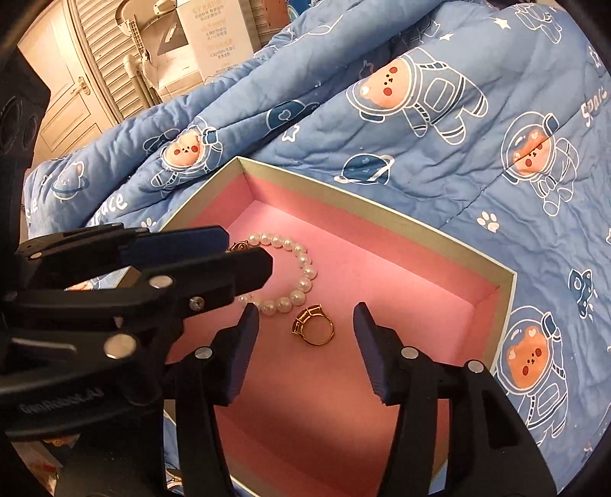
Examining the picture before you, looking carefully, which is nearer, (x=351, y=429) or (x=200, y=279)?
(x=200, y=279)

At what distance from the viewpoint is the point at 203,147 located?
0.650 ft

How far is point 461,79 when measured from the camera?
0.355 ft

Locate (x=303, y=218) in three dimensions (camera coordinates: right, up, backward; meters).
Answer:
(-0.001, 0.021, -0.177)

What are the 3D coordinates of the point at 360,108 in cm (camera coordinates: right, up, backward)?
(4.5, 11.2, -16.3)

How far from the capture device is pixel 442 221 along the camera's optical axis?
163mm

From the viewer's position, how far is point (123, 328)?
0.04 meters

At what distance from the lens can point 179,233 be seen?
0.11 m

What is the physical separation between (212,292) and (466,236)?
17.6cm

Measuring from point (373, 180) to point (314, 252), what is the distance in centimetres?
8.9

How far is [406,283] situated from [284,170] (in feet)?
0.35

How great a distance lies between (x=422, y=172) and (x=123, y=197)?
0.29m

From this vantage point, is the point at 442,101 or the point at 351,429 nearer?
the point at 351,429

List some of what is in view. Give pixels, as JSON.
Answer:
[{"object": "pearl bracelet", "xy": [304, 264]}, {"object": "slatted door", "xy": [102, 57]}, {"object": "gold ring", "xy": [313, 325]}]

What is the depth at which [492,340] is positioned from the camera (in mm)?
77

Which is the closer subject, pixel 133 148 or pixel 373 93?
pixel 373 93

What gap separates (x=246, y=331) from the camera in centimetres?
9.3

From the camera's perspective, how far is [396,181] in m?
0.19
